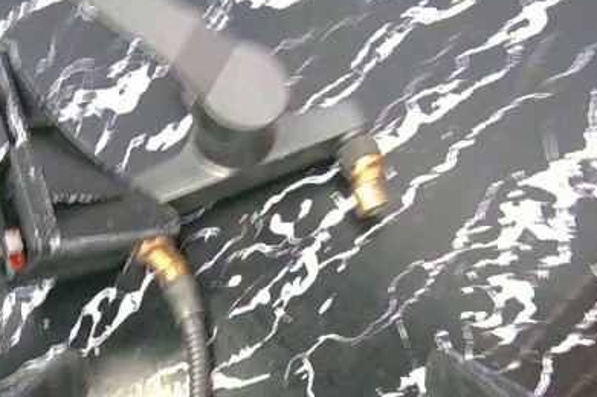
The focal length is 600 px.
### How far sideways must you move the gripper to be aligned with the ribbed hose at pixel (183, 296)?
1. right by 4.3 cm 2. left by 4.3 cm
2.

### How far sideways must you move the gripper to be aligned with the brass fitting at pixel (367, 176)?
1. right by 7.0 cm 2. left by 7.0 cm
1.

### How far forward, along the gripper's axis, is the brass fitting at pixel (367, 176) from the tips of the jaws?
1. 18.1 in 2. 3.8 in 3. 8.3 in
3.

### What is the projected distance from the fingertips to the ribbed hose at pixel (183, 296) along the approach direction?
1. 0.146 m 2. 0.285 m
1.

